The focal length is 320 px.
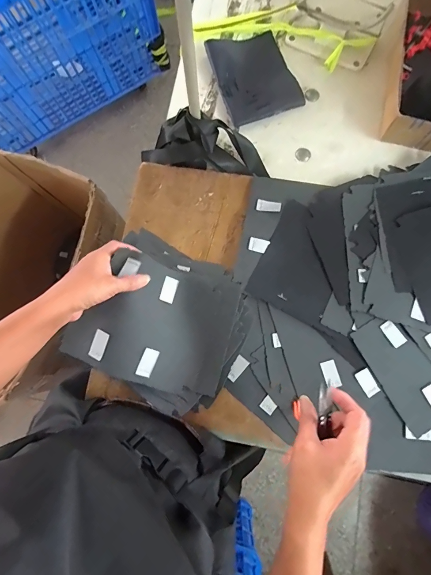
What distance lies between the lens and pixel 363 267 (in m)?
0.474

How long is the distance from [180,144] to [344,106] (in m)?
0.302

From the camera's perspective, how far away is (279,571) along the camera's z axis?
28.0 centimetres

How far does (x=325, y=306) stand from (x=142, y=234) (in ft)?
1.002

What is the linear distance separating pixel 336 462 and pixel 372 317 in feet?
0.767

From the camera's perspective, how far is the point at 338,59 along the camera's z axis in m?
0.567

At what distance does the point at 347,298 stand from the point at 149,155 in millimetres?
410

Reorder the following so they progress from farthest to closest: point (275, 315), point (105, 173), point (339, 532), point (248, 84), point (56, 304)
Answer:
1. point (105, 173)
2. point (339, 532)
3. point (248, 84)
4. point (275, 315)
5. point (56, 304)

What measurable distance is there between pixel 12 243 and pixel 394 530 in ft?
5.277

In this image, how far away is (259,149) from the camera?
0.544 meters

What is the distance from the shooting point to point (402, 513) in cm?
113.8

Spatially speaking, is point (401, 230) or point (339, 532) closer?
point (401, 230)

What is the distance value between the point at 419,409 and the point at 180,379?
0.340 m

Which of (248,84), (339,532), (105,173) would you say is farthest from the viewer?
(105,173)

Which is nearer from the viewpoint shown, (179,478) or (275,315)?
(179,478)

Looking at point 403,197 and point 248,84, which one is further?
point 248,84

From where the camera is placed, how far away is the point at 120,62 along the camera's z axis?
50.26 inches

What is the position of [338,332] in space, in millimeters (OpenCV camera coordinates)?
(177, 64, 461)

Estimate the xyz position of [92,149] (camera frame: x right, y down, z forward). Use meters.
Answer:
(-0.589, -0.659, 1.537)

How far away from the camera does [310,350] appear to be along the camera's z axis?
0.464 metres

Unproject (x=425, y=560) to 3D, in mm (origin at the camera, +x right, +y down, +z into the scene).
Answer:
(741, 962, 1130)

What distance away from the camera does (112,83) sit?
1.333 meters

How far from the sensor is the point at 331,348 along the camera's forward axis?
46.1 centimetres
